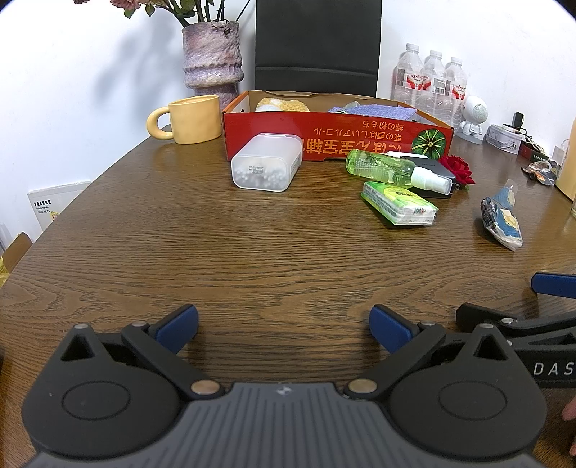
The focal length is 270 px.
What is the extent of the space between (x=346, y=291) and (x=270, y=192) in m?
0.148

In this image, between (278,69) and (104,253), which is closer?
(104,253)

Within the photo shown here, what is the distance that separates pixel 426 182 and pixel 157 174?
1.077ft

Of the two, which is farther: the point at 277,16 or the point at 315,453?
the point at 277,16

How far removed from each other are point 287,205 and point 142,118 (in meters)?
0.605

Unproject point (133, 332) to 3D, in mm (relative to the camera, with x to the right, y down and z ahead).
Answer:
(-55, 32, 83)

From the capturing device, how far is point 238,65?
477 mm

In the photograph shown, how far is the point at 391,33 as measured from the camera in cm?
47.0

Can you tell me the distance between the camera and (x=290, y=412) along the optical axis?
51mm

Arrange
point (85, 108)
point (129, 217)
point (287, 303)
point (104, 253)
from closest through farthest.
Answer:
1. point (287, 303)
2. point (104, 253)
3. point (129, 217)
4. point (85, 108)

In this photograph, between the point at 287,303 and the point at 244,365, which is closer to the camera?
the point at 244,365

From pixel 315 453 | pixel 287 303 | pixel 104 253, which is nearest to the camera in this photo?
pixel 315 453

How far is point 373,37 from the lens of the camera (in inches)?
15.67

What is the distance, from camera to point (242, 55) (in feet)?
1.706

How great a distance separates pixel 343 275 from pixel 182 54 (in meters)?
0.655

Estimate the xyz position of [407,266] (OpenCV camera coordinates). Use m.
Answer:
(0.093, 0.018, 0.190)

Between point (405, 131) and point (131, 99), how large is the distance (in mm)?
675

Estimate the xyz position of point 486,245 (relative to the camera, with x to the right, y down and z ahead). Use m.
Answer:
(0.197, 0.002, 0.210)

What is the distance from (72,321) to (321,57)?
562mm

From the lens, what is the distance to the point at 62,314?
0.479ft

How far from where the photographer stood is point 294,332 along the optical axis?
0.488 ft

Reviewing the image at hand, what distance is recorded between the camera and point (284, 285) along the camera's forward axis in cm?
17.8

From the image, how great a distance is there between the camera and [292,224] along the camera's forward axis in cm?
23.1
